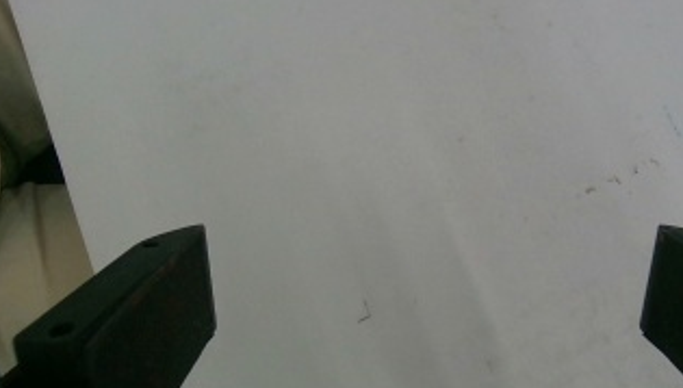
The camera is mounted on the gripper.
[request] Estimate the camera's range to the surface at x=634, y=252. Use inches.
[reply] It's 6.9 inches away.
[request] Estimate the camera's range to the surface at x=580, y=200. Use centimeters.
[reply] Depth: 18.1 centimeters.
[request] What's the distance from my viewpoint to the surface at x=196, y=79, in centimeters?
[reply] Maybe 21.2 centimeters.
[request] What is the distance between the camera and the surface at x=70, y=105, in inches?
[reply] Somewhere near 8.6 inches.
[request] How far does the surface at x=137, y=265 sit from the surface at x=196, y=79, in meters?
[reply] I'd say 0.150 meters.
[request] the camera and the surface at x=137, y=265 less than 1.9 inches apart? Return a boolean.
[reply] False
